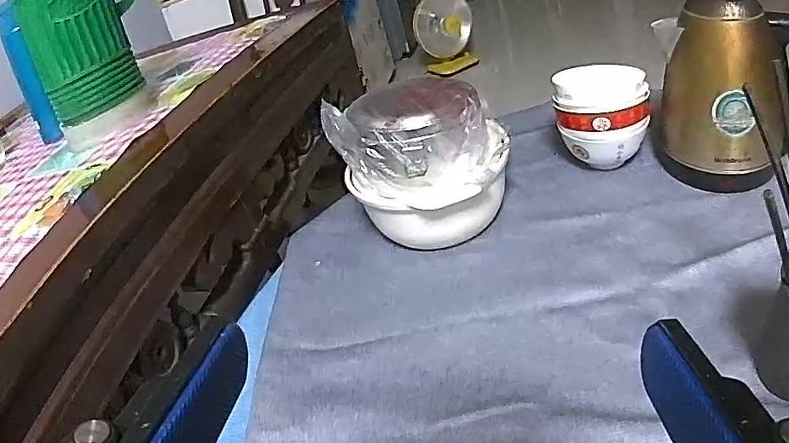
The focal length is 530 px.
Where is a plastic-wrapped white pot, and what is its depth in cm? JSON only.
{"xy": [429, 176], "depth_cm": 50.4}
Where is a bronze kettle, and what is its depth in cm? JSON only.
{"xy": [732, 91], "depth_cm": 47.9}
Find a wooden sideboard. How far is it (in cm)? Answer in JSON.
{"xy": [95, 230], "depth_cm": 35.3}
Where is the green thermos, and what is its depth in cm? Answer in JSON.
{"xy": [66, 14], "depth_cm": 45.0}
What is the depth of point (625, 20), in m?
3.005
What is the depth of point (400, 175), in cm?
50.5
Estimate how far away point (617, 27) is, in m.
2.890
